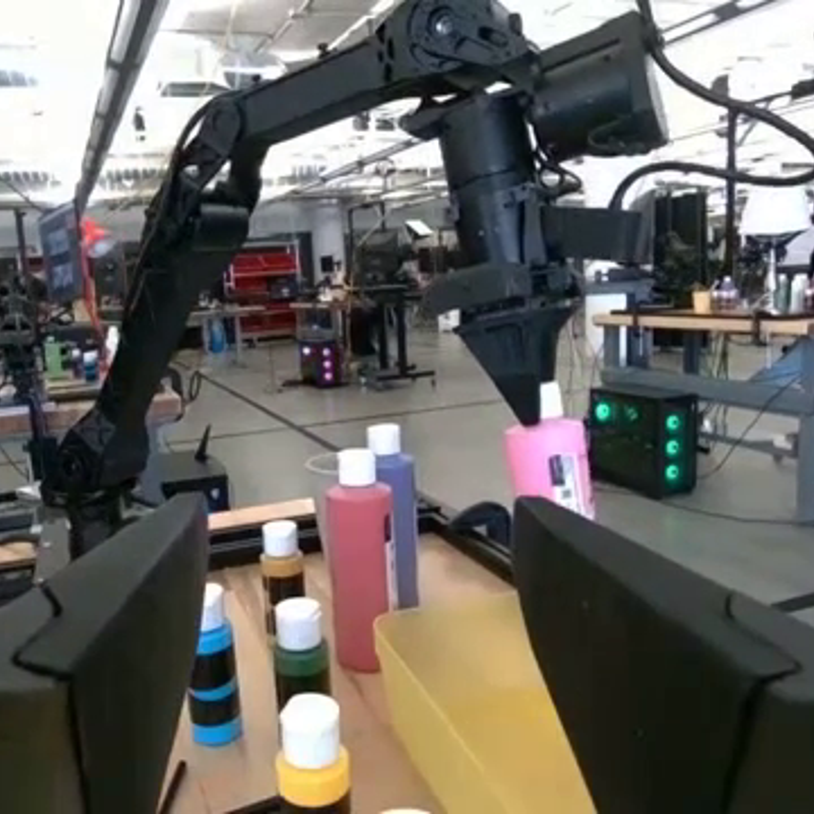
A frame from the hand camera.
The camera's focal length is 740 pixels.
Check the distance from my fingertips to the yellow tray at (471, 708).
=> 43.9 cm
